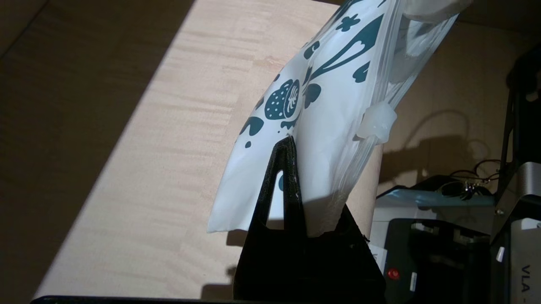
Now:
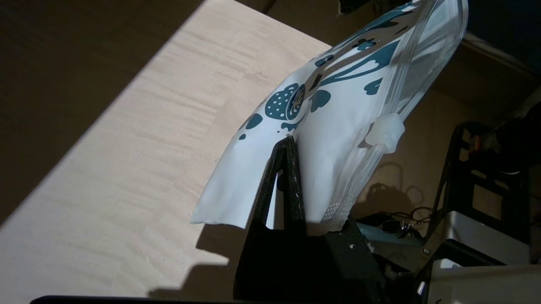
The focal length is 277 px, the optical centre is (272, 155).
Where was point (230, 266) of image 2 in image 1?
hidden
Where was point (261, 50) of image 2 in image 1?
[267, 31]
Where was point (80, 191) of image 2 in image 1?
[114, 218]
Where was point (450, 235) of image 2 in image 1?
[529, 190]
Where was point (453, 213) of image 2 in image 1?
[528, 164]
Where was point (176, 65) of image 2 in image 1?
[182, 69]
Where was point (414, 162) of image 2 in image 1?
[469, 112]
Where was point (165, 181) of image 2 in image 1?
[193, 193]
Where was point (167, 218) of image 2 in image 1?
[201, 231]
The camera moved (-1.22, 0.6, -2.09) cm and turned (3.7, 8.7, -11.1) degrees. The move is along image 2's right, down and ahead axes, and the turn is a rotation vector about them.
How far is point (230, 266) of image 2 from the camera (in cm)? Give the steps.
Same point in image 1: hidden, so can't triangulate
Depth by eye ≈ 19.6 cm
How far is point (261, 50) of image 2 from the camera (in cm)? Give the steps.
Same point in image 1: (267, 31)
Lens distortion: small
Corrected for the turn = (267, 31) rotated by (-3.7, -8.7, 11.1) degrees = (247, 48)
Shift in x = 247 - 261 = -14 px
Pixels from centre = 247 - 272 = -25 px
Depth = (focal length * move right - pixels from centre * move ahead) / shift = (277 * (-1.22) - (-25) * (-2.09)) / (-14) = (-337.94 - 52.25) / (-14) = -390.19 / (-14) = 27.9 cm
